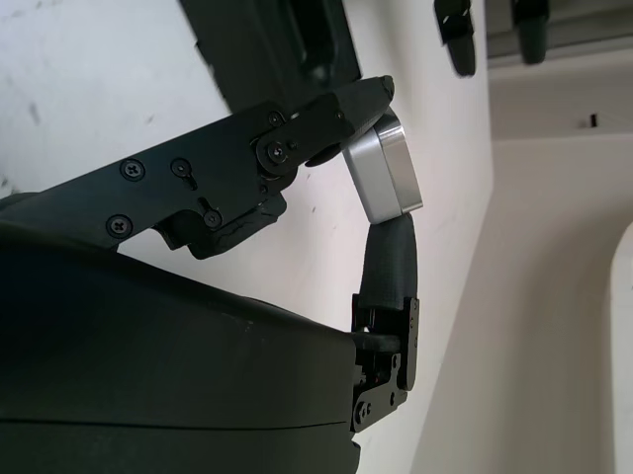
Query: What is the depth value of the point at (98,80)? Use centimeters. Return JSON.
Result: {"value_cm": 14.6}
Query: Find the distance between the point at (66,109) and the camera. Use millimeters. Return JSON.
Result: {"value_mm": 138}
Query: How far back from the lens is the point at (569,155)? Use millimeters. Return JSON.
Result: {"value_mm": 907}
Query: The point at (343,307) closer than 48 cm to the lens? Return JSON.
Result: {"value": true}
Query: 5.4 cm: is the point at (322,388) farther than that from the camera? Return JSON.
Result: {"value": true}
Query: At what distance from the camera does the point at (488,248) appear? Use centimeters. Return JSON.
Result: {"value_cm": 80.0}
